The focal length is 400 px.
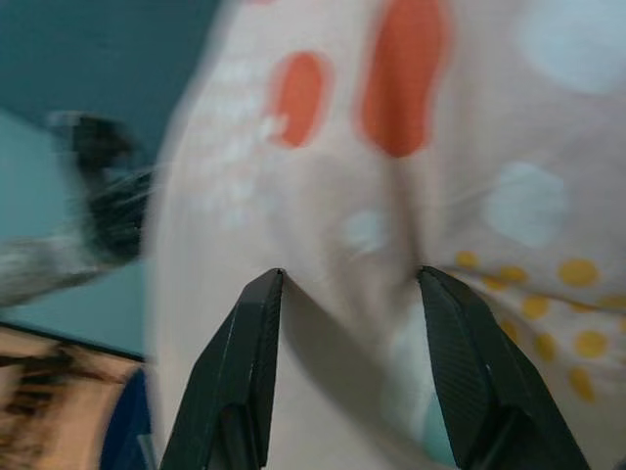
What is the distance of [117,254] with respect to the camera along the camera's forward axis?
1.078 ft

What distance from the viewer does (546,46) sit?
0.241 ft

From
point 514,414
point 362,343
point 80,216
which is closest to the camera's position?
point 514,414

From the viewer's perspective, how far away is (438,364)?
0.092 m

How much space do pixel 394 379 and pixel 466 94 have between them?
7.2 cm

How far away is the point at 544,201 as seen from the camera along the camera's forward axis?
0.082 metres

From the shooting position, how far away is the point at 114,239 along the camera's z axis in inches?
12.71

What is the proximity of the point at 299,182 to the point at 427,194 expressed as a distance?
0.108 ft

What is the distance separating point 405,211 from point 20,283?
1.203 ft

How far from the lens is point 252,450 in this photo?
0.236 ft

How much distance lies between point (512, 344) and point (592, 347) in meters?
0.021

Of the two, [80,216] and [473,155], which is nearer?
[473,155]

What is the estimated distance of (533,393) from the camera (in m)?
0.069

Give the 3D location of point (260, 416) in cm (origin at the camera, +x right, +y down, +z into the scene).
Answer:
(-1.0, 3.5, 7.3)

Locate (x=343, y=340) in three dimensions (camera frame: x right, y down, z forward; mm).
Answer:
(8, 30, 105)

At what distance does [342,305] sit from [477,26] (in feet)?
0.233

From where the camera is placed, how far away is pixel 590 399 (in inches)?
3.24

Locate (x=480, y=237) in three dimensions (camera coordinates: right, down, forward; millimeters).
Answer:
(40, 2, 93)

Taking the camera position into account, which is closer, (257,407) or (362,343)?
(257,407)

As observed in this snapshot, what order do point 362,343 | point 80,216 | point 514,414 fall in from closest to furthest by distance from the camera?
1. point 514,414
2. point 362,343
3. point 80,216

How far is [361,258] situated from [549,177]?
4.6 cm

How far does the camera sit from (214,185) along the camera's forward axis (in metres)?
0.153
